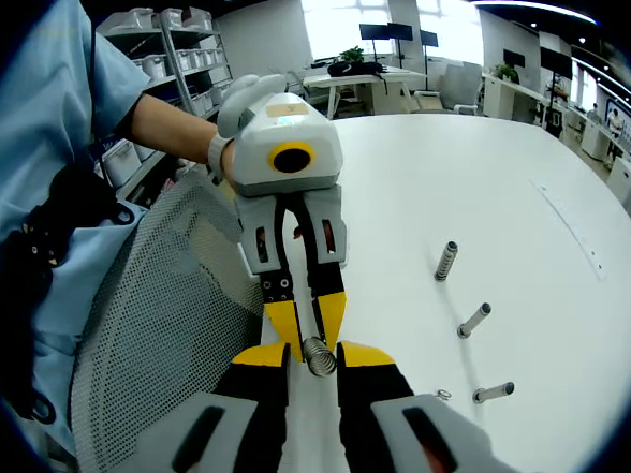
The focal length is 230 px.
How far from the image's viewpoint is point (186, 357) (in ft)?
0.632

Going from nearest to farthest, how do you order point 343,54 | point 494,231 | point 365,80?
point 494,231, point 365,80, point 343,54

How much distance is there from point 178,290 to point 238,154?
0.188m

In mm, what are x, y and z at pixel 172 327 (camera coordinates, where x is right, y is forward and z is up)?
(-158, 199, -101)

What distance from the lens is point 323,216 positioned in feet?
0.575

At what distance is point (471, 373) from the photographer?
161 millimetres

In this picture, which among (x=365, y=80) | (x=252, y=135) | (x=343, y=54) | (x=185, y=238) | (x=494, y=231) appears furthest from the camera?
(x=343, y=54)

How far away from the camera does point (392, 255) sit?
289mm

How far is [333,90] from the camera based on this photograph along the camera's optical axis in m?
1.750

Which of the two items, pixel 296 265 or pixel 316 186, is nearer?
pixel 316 186

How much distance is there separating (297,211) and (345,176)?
0.277 m

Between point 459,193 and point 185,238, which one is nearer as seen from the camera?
point 185,238

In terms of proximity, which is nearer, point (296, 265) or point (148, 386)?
point (148, 386)

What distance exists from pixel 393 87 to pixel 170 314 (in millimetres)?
2845

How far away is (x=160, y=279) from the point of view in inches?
8.19

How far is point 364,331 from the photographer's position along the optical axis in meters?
0.226

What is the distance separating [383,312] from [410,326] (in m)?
0.035

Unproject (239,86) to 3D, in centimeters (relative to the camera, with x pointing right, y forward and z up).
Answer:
(-5.0, 11.9, 9.9)

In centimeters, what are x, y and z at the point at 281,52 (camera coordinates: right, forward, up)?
(-62.0, 312.7, 341.9)

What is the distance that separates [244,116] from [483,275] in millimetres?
316

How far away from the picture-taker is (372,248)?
0.303m

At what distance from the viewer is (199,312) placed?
9.49 inches

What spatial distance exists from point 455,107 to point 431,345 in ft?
5.955
